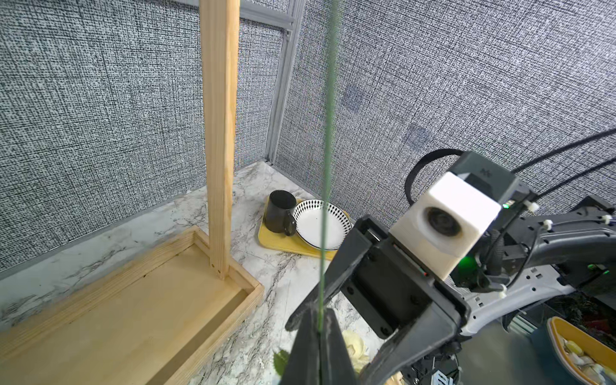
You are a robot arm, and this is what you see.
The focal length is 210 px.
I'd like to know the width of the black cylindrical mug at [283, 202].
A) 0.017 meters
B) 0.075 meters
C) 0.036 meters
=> B
